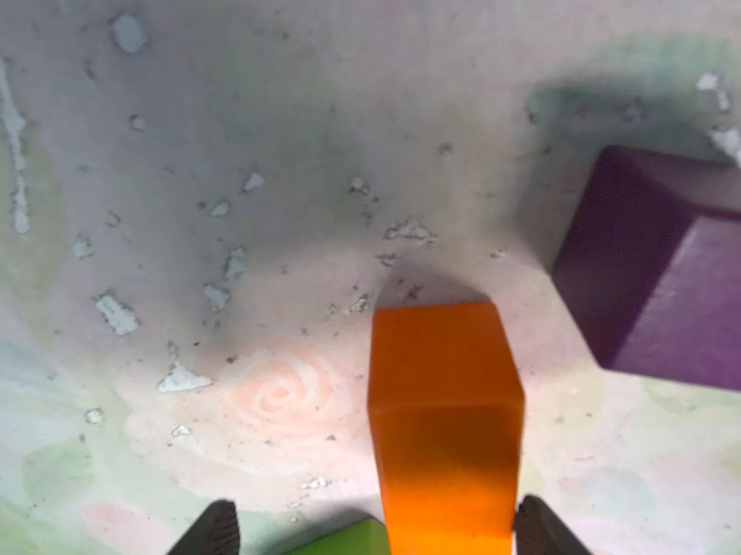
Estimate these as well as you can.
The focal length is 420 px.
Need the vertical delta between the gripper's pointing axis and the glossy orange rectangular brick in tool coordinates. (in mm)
up by 19 mm

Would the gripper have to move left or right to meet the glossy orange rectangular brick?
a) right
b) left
a

